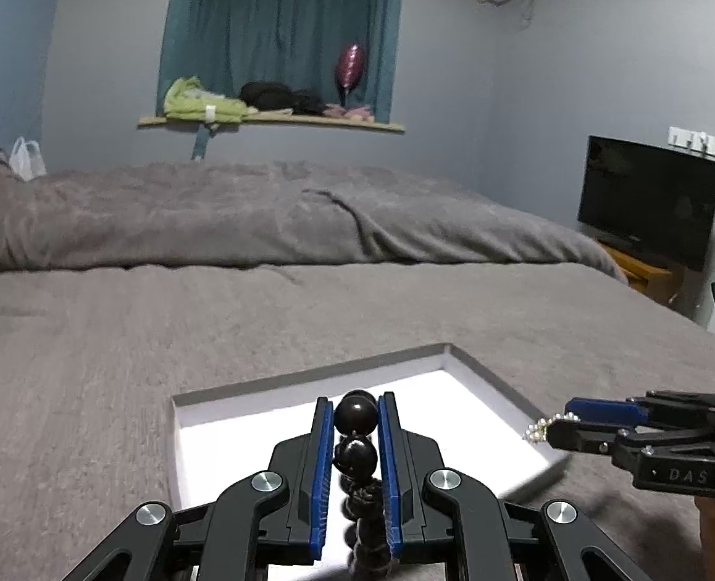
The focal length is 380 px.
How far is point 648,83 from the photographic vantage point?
1248 mm

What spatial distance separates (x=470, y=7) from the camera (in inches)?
82.84

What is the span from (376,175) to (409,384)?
3.496ft

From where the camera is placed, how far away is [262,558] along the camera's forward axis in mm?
58

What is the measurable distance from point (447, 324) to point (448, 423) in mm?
219

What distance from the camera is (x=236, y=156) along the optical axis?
2051 millimetres

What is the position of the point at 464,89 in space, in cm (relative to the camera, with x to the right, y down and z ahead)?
(74.0, -141.8, 233.1)

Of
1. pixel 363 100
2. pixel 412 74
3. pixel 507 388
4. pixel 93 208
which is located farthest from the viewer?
pixel 363 100

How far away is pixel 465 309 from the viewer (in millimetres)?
582

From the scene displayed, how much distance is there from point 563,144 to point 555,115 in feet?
0.658

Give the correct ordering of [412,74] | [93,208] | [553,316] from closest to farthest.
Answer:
[553,316] < [93,208] < [412,74]

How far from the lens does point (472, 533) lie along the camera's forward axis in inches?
2.17

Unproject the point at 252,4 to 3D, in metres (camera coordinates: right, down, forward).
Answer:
(-0.774, -2.142, 2.168)

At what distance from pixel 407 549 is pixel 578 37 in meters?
2.513

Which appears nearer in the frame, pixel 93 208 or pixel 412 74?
pixel 93 208

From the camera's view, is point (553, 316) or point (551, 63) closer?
point (553, 316)

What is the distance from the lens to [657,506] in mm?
207

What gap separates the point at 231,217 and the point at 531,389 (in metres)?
0.601

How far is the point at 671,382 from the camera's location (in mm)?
387

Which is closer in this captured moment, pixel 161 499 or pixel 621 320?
pixel 161 499

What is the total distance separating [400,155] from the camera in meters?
2.383

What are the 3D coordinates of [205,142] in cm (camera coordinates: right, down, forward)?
(-85.9, -85.2, 193.2)

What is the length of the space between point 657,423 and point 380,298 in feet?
1.504
